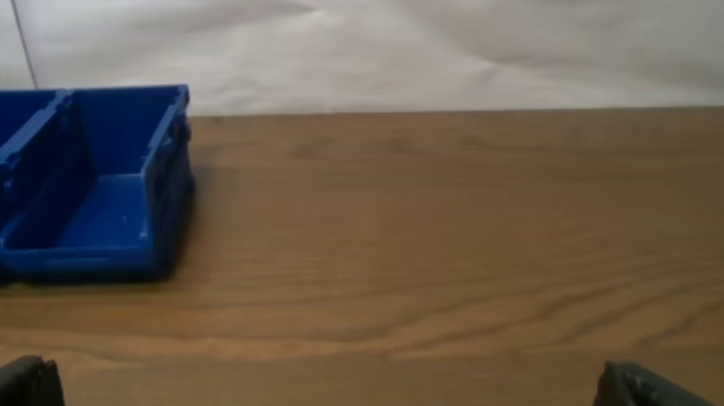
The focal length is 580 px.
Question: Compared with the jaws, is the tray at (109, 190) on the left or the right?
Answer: left

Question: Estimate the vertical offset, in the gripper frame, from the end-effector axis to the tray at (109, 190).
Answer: down: 6.1 in

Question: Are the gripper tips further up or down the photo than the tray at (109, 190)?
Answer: down

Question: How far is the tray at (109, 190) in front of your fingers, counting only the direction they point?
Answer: about 13.4 in

